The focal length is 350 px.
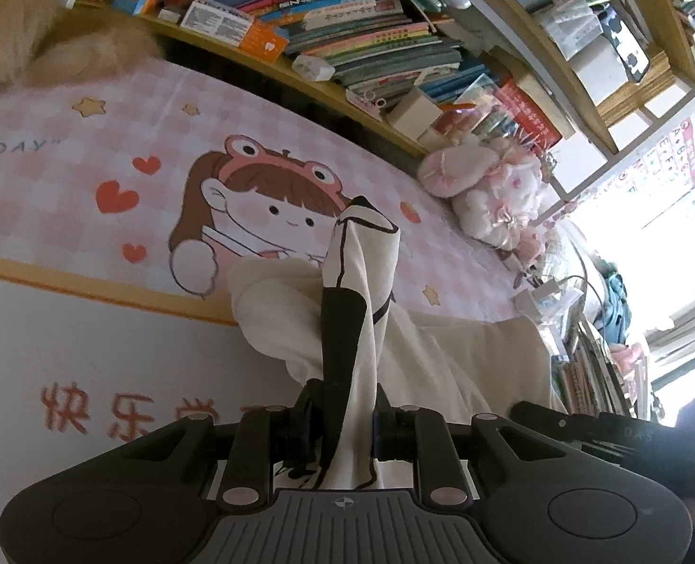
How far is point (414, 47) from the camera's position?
0.461 meters

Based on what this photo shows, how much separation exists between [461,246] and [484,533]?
1.682 feet

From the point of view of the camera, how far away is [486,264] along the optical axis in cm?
55.7

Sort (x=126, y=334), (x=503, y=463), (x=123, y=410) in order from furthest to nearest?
1. (x=126, y=334)
2. (x=123, y=410)
3. (x=503, y=463)

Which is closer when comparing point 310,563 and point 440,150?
point 310,563

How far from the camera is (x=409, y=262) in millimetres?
396

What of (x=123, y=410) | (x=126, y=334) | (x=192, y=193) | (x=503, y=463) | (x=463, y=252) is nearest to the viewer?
(x=503, y=463)

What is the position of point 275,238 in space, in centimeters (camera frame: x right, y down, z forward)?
(-5.9, -3.6, 28.7)

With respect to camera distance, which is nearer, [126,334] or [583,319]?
[126,334]

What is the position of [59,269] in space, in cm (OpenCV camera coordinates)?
(-17.0, -1.1, 15.9)

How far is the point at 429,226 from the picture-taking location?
488mm

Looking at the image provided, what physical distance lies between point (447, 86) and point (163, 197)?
0.493 metres

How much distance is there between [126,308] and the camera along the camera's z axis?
0.581 ft

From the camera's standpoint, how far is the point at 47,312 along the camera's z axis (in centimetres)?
14.2

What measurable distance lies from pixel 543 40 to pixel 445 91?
0.198 meters

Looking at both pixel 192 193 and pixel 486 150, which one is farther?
pixel 486 150

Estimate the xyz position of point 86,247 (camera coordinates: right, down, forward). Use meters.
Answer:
(-0.163, -0.025, 0.177)

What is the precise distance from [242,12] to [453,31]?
342 millimetres

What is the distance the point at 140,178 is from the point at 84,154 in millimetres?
56

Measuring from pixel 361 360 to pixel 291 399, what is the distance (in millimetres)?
113

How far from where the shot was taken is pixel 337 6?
1.294 ft

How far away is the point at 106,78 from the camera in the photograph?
10.28 inches

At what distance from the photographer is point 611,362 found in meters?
0.481
